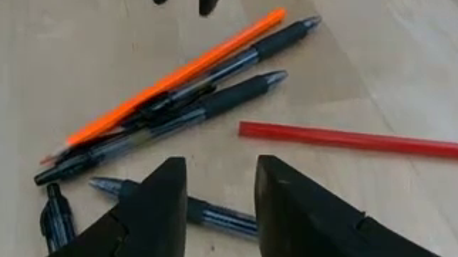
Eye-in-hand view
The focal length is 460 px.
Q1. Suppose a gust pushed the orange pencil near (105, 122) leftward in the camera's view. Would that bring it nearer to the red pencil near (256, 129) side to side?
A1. no

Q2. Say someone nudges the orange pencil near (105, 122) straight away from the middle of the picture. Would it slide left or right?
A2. left

